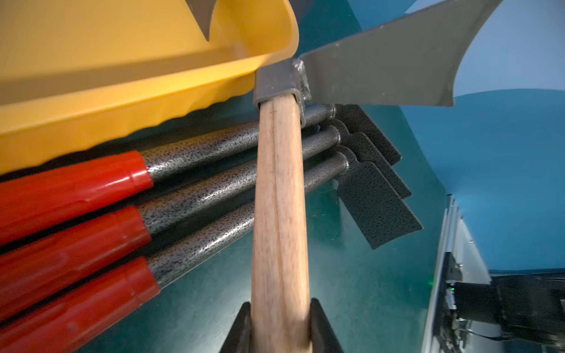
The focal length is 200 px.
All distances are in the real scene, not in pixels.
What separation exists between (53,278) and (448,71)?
21.2 cm

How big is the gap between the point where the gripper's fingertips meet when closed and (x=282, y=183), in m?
0.054

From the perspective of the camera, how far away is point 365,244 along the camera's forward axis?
0.281 m

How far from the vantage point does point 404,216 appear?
209 mm

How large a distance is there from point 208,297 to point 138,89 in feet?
0.438

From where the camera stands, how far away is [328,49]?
12.1 cm

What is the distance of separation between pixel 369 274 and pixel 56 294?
0.977ft

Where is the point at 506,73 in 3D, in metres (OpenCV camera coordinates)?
(0.457, -0.223, 0.397)

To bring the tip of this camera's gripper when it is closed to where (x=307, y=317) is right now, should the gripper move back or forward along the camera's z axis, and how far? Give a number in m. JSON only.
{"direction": "back", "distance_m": 0.024}

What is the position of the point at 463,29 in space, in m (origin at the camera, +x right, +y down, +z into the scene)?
(0.080, -0.067, 0.086)

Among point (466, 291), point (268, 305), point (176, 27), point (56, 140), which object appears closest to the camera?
point (268, 305)

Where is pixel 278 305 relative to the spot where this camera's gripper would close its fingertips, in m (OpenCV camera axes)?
(0.000, -0.013, -0.025)

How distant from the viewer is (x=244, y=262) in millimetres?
172

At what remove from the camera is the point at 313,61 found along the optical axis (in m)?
0.131

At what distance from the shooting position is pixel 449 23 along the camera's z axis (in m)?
0.088

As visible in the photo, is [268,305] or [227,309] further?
[227,309]

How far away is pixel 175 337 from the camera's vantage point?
133mm

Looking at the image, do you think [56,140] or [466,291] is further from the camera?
[466,291]

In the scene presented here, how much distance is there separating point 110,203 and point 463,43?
0.638ft

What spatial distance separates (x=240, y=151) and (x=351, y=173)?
141 millimetres

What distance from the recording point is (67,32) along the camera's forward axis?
0.134m

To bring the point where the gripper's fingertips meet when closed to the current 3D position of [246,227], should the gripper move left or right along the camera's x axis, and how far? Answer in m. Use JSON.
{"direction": "left", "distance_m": 0.026}

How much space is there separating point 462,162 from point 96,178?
27.60 inches

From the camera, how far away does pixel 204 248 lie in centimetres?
13.4

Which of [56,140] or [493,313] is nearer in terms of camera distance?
[56,140]

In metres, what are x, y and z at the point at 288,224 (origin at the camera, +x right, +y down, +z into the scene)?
(0.004, 0.013, 0.085)

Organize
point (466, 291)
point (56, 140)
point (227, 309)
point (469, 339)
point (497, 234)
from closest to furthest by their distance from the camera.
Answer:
point (56, 140) < point (227, 309) < point (466, 291) < point (469, 339) < point (497, 234)
